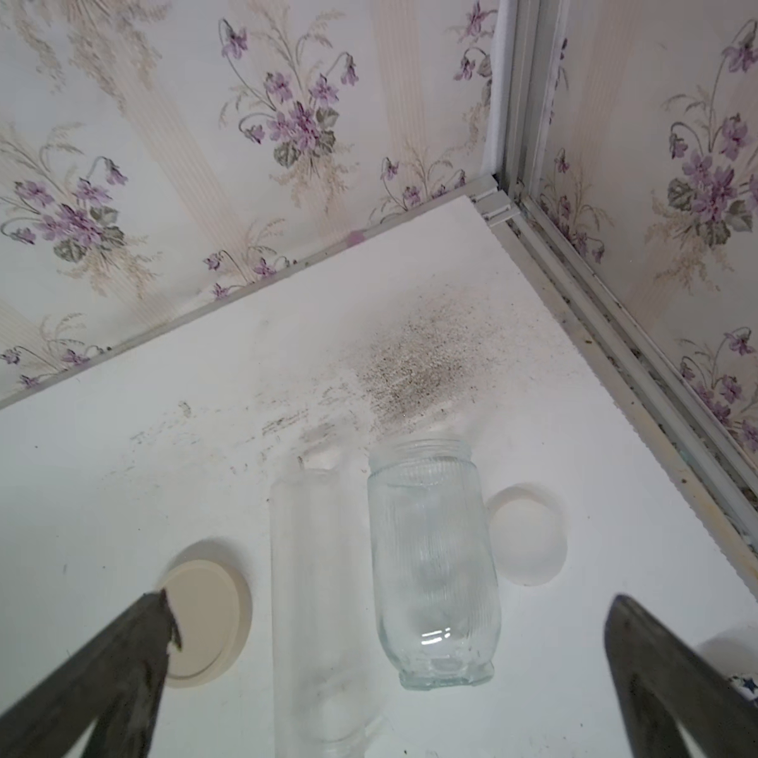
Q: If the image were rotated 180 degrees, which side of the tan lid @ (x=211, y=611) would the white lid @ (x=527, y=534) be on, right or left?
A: left
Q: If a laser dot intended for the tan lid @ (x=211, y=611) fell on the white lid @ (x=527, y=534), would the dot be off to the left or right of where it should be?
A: right
